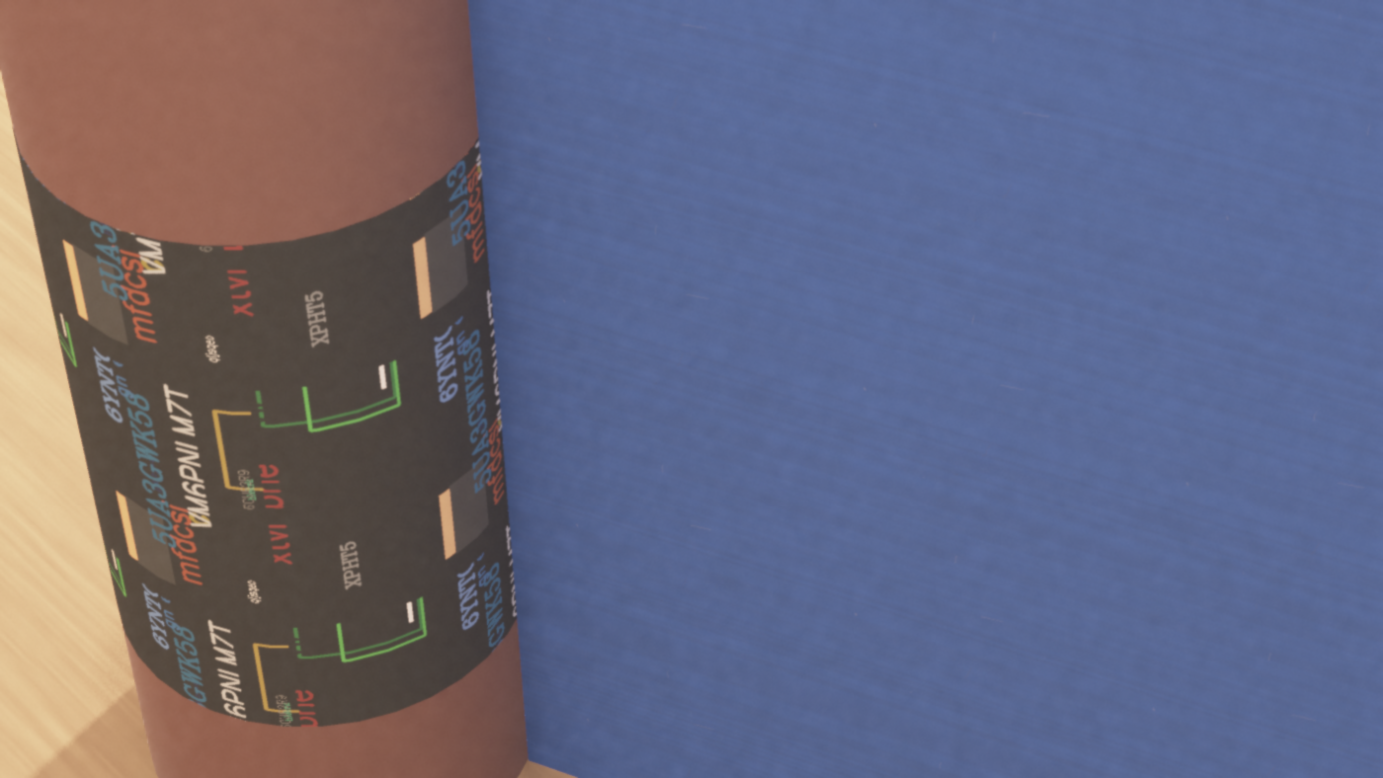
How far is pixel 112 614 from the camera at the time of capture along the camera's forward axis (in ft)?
1.896

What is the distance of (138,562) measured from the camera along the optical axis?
0.491 meters

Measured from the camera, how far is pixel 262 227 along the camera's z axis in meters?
0.427

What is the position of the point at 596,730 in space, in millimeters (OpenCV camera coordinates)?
(-18, 63, 534)

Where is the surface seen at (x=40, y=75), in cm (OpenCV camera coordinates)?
(-9.4, -4.5, 41.9)

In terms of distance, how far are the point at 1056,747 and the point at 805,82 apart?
0.436 ft

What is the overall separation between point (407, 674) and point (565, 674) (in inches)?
1.43

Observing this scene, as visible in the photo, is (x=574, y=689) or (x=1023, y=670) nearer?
(x=1023, y=670)

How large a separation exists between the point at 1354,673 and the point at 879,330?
0.090m

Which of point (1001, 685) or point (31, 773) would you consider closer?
point (1001, 685)

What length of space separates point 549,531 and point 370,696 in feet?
0.138

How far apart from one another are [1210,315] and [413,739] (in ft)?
0.581

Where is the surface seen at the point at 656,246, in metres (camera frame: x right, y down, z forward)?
(-0.005, -0.022, 0.445)

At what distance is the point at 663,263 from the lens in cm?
44.7

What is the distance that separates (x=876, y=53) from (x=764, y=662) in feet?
0.447

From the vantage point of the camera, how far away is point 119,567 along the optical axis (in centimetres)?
50.0

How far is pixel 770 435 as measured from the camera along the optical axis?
1.516 feet

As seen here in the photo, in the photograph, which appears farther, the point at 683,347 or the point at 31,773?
the point at 31,773

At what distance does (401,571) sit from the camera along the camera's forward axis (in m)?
0.484

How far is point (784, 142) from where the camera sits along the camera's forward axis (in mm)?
420

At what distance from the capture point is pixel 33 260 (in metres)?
0.657
